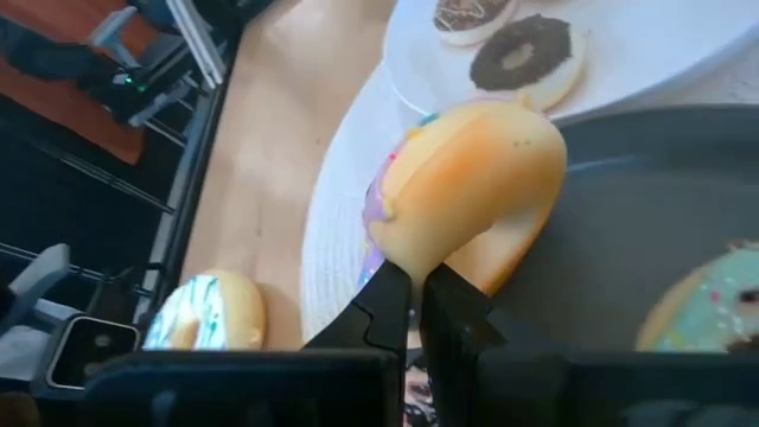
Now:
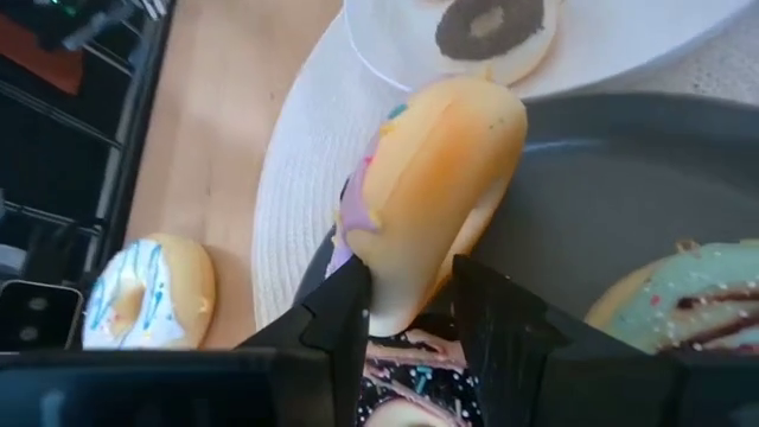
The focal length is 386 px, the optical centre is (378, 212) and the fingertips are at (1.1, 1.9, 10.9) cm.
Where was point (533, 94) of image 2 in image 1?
[564, 114]
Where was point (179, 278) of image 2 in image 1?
[233, 309]
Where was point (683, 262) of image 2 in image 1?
[740, 258]
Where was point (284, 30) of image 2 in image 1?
[326, 93]
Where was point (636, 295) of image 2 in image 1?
[694, 294]
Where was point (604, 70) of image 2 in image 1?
[634, 86]
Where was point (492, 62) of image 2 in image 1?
[524, 89]
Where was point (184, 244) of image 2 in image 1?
[237, 279]
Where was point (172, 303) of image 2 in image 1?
[225, 332]
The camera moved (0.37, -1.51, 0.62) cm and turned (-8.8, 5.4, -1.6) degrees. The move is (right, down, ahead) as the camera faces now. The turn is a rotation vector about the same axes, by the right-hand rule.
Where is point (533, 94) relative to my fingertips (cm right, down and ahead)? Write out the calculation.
In image 1: (564, 114)
Lens distortion: small
With the camera's turn undone = (564, 114) rotated by (8.8, -5.4, 1.6) degrees = (532, 58)
Shift in y = 58 − 94 = -36 px
Pixels from centre = 58 − 212 = -154 px
Depth = (focal length × move down − pixels from centre × move ahead) / shift = (386 × (-1.51) − (-154) × 0.62) / (-36) = (-582.86 − (-95.48)) / (-36) = -487.38 / (-36) = 13.5 cm
Right of the camera = (x − centre x) × depth / focal length = (533 − 378) × 13.5 / 386 = 5.4 cm
Down from the camera = (y − centre y) × depth / focal length = (94 − 212) × 13.5 / 386 = -4.1 cm
Offset = (right, down, depth) − fingertips = (5.4, -4.1, 13.5) − (1.1, 1.9, 10.9) = (4.3, -6.0, 2.6) cm
Between the fingers? no
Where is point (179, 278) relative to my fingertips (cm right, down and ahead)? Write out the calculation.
In image 1: (233, 309)
Lens distortion: small
With the camera's turn undone = (233, 309) rotated by (8.8, -5.4, 1.6) degrees = (192, 246)
Shift in y = 246 − 278 = -32 px
Pixels from centre = 246 − 212 = 34 px
Depth = (focal length × move down − pixels from centre × move ahead) / shift = (386 × (-1.51) − 34 × 0.62) / (-32) = (-582.86 − 21.08) / (-32) = -603.94 / (-32) = 18.9 cm
Right of the camera = (x − centre x) × depth / focal length = (179 − 378) × 18.9 / 386 = -9.7 cm
Down from the camera = (y − centre y) × depth / focal length = (278 − 212) × 18.9 / 386 = 3.2 cm
Offset = (right, down, depth) − fingertips = (-9.7, 3.2, 18.9) − (1.1, 1.9, 10.9) = (-10.8, 1.3, 8.0) cm
Between the fingers? no
